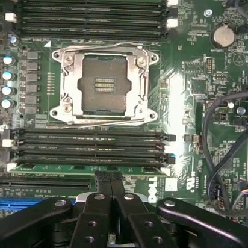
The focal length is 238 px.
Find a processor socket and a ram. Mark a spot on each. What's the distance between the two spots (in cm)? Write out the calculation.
Processor socket: at (105, 84), depth ~ 22.7 cm
Ram: at (88, 170), depth ~ 20.9 cm
Offset across the image ~ 7.9 cm
Depth offset = 22.7 - 20.9 = 1.8 cm
Total distance = sqrt(offset across the image**2 + depth offset**2) = sqrt(7.9**2 + 1.8**2) = 8.1 cm
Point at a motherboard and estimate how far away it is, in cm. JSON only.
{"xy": [196, 80], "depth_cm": 23.1}
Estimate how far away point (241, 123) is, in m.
0.23
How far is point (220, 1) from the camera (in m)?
0.23
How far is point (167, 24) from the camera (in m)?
0.22
